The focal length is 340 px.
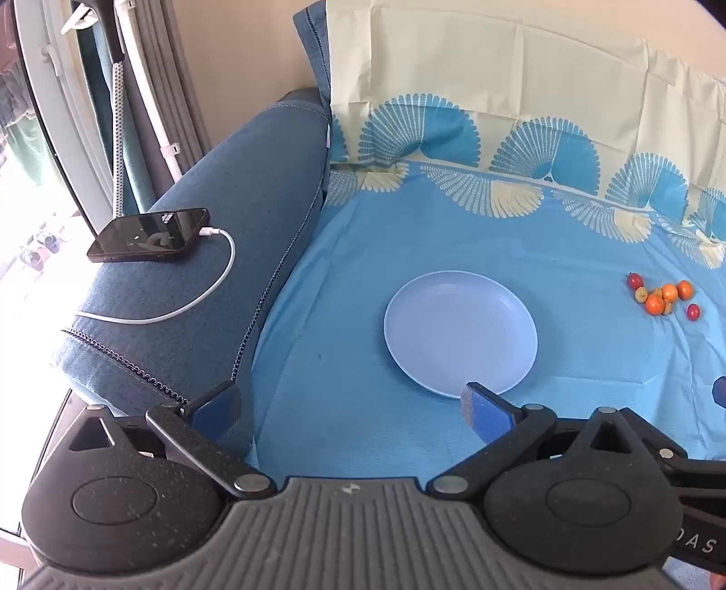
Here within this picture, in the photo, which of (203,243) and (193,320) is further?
(203,243)

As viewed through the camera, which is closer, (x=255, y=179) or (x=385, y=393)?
(x=385, y=393)

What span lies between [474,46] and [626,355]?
615 millimetres

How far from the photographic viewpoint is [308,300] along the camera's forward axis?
472 millimetres

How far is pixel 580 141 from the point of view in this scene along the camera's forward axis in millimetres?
551

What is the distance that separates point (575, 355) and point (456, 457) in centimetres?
22.2

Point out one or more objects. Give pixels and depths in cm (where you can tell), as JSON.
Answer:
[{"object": "empty pale blue plate", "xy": [461, 331], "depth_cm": 42.3}, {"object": "blue sofa armrest", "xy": [215, 242], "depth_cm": 33.9}, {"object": "black phone", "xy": [150, 235], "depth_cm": 32.3}, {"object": "white charging cable", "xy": [203, 295]}]

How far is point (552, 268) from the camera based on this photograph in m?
0.488

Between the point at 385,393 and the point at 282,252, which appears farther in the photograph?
the point at 282,252

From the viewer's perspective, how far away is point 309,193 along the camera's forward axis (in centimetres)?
57.2

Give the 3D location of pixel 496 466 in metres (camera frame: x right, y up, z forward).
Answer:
(0.032, -0.037, 0.065)

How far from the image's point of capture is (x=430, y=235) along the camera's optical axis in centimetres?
55.1

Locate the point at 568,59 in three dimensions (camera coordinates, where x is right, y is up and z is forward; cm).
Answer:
(43.8, 49.8, 44.8)

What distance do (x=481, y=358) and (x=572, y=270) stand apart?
26.0 cm

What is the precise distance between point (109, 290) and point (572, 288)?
0.626 meters

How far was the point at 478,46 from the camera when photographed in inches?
19.30

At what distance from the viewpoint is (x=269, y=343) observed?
1.406ft

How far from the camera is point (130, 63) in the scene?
47.6cm
